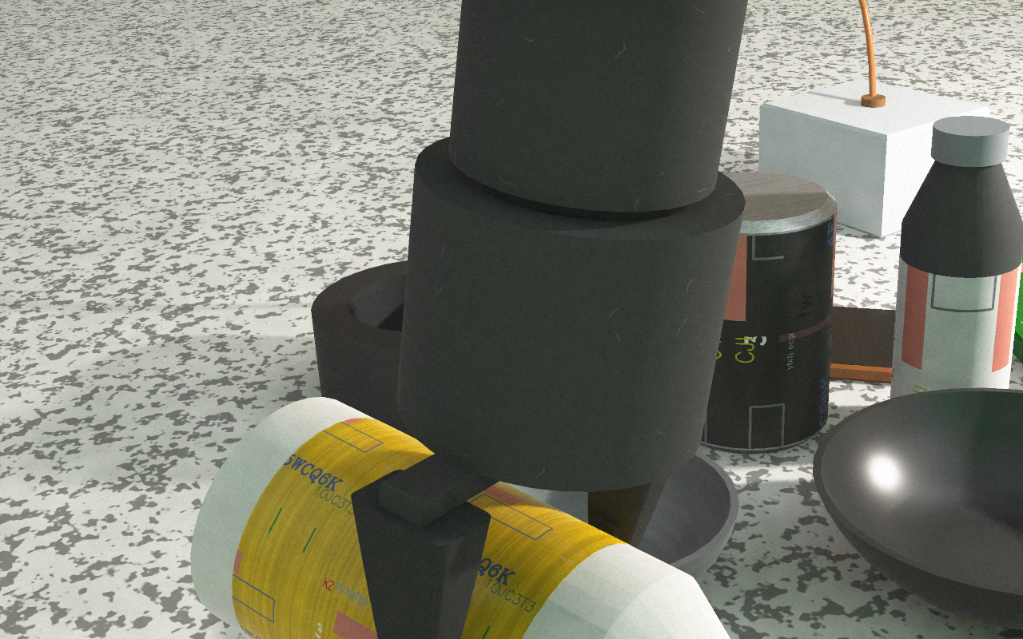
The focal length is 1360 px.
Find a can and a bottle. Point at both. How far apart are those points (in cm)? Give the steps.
Can: pixel (775, 319), depth ≈ 57.5 cm
Bottle: pixel (959, 265), depth ≈ 55.9 cm
Offset across the image ≈ 7.5 cm
Depth offset = 57.5 - 55.9 = 1.6 cm
Straight-line distance = √(offset across the image² + depth offset²) = √(7.5² + 1.6²) = 7.7 cm
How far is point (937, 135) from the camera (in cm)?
55.7
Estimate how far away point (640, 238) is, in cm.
24.4
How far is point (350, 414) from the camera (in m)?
0.348
